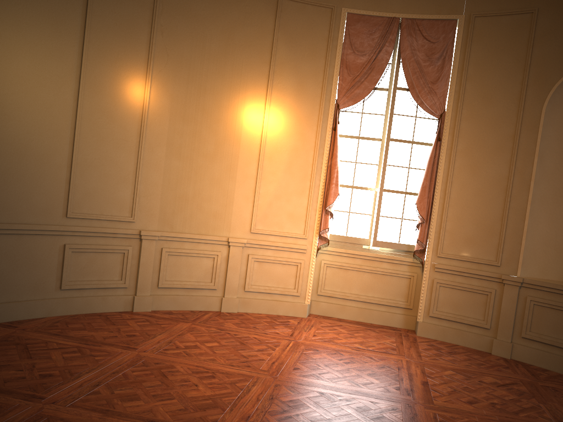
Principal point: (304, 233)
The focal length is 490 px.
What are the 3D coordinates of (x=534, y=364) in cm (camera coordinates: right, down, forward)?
(242, 137, 511)

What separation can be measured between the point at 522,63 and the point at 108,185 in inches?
181

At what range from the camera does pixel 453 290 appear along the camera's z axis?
5.65 meters

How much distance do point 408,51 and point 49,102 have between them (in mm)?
3921

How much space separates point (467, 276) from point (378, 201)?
53.6 inches

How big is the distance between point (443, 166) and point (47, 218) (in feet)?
13.9

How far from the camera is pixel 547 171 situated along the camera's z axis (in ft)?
17.5

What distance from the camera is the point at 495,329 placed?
213 inches

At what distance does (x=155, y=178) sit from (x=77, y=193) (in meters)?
0.83

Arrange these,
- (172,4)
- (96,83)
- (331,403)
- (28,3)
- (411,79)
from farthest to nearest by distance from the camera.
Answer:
(411,79), (172,4), (96,83), (28,3), (331,403)

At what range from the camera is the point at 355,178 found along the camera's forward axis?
6.15 meters

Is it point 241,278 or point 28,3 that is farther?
point 241,278

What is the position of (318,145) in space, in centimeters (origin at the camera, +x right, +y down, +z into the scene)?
(18, -106, 589)

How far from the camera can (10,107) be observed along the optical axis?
418 cm

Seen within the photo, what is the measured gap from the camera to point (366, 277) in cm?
616

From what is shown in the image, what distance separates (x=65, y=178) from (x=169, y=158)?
1.11m

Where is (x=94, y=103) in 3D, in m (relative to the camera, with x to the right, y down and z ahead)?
(-2.05, -1.28, 4.79)

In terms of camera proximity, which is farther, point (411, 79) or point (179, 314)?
point (411, 79)

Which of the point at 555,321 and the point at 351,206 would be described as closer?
the point at 555,321

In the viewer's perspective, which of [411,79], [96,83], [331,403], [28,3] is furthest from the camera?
[411,79]

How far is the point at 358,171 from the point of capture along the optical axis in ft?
20.1

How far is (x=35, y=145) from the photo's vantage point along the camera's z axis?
4.41 m

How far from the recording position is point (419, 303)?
19.9ft
